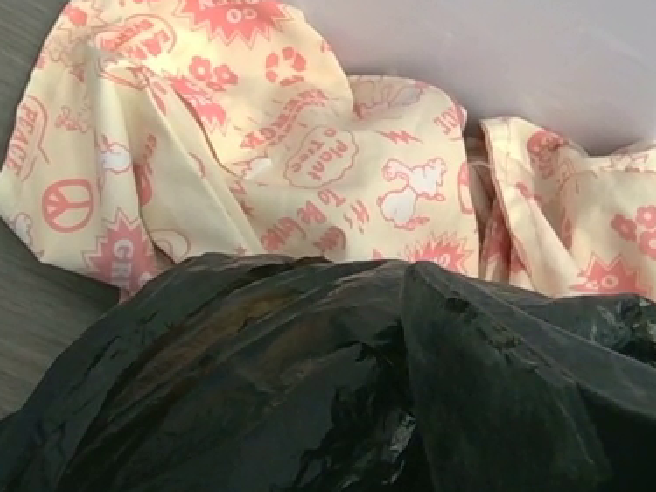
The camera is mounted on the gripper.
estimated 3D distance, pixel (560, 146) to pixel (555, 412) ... 468 mm
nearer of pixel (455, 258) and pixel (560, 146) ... Pixel (455, 258)
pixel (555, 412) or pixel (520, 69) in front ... Pixel (555, 412)
